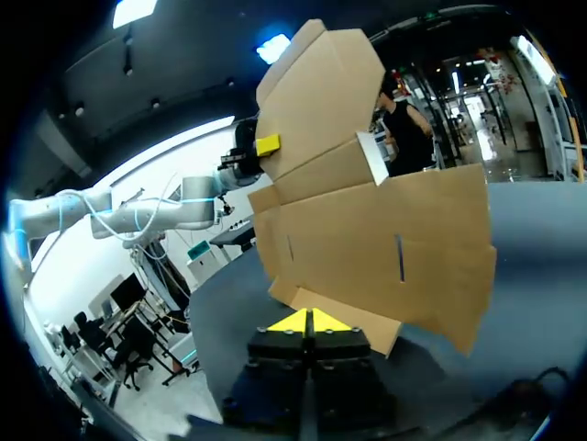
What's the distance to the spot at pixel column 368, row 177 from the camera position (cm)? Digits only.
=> 14.4
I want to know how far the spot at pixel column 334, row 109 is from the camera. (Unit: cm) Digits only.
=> 15.0
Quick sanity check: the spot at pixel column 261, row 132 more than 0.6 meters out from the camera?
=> no
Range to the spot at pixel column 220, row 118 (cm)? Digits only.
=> 254.7
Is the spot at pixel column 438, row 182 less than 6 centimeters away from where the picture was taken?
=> no
